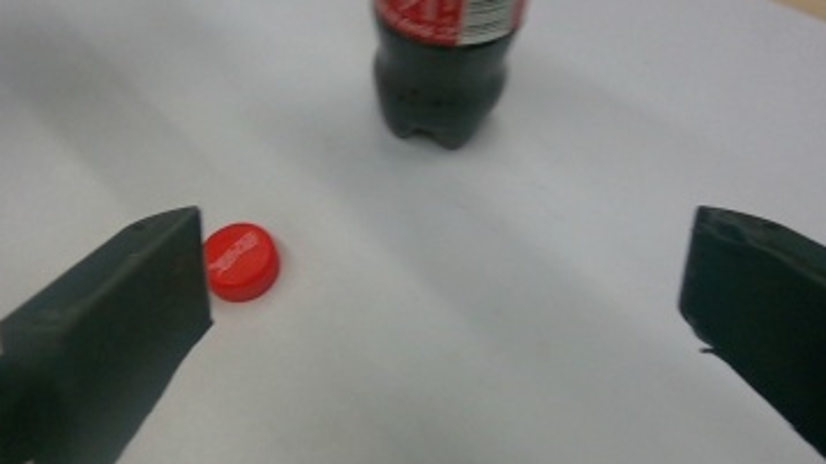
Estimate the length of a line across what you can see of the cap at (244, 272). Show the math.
Physical size ≈ 2.9 cm
Endpoints: (236, 225), (249, 300)
Size in pixels = √((249 − 236)² + (300 − 225)²) = 76 px
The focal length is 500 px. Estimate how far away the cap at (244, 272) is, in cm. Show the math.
Distance from the camera = focal length × physical size ÷ size in pixels = 500 × 2.9 ÷ 76 = 19.1 cm
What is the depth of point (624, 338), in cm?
18.7
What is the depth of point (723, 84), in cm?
26.8
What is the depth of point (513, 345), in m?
0.185
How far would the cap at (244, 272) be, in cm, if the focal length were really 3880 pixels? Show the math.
Distance from the camera = focal length × physical size ÷ size in pixels = 3880 × 2.9 ÷ 76 = 148.1 cm
